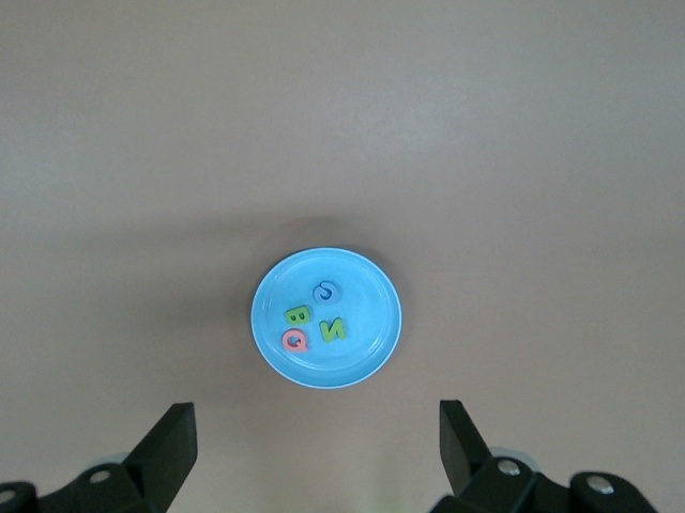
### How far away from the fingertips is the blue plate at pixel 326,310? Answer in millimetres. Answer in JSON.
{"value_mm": 399}

